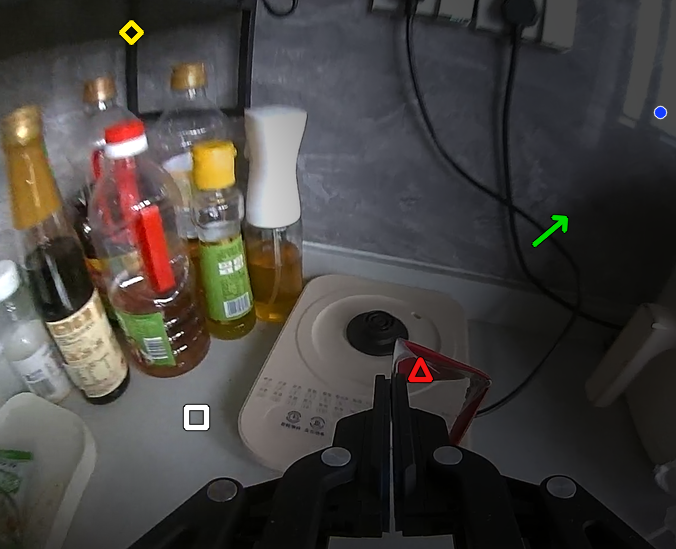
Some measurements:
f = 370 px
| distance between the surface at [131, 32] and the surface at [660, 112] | 557 millimetres. |
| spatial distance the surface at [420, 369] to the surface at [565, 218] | 292 millimetres. |
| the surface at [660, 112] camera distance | 224 millimetres. |
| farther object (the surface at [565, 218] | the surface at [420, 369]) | The surface at [565, 218]. |
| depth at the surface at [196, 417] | 272 millimetres. |
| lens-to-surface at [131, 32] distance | 291 millimetres. |
